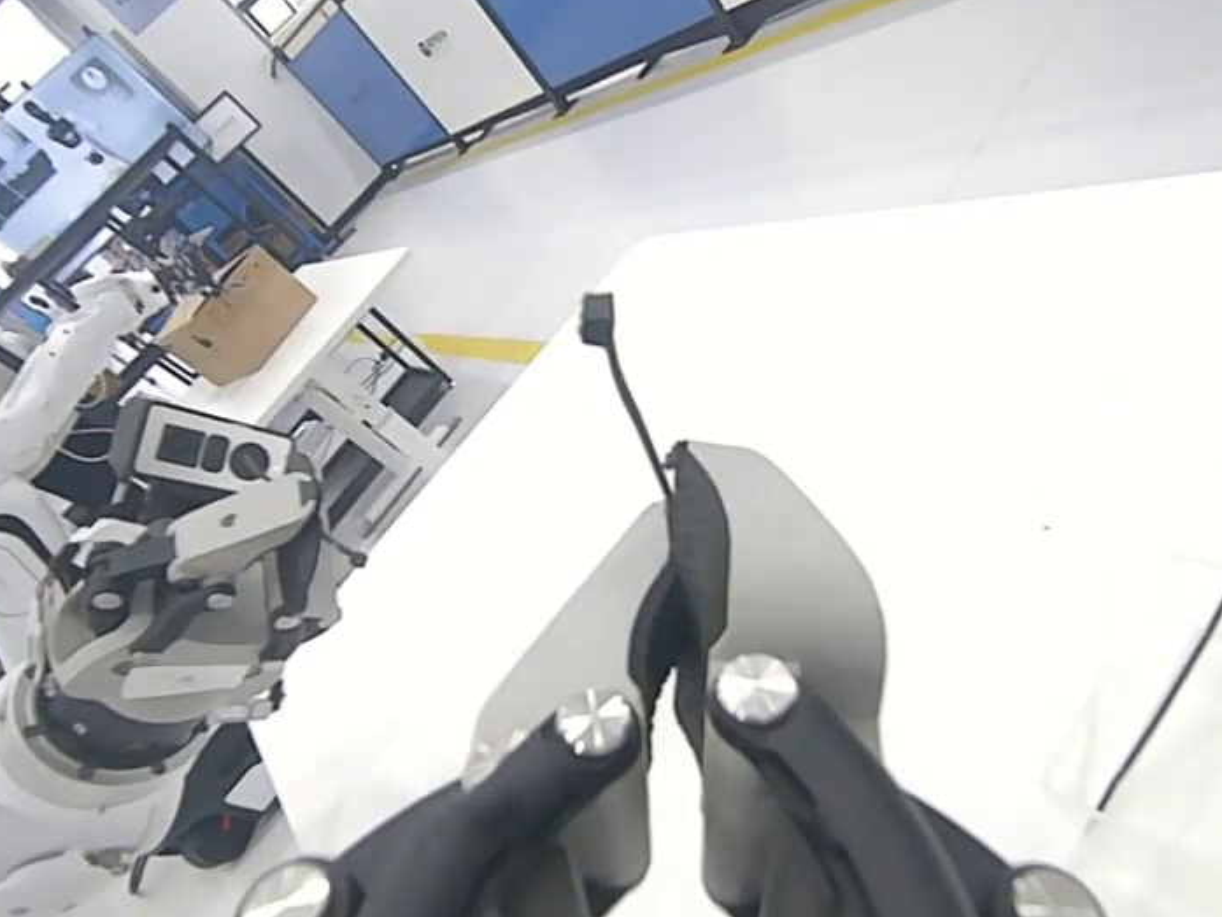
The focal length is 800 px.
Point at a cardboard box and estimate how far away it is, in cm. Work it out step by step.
Location: (225, 334)
Endpoints: (189, 367), (283, 268)
Span in the image = √((283 - 189)² + (367 - 268)²) = 137 px
Real span ≈ 29.9 cm
Distance = focal length · real span / span in the image = 800 · 29.9 / 137 = 174.6 cm
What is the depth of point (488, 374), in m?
2.449
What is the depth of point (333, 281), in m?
1.797
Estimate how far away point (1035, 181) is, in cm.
151.2
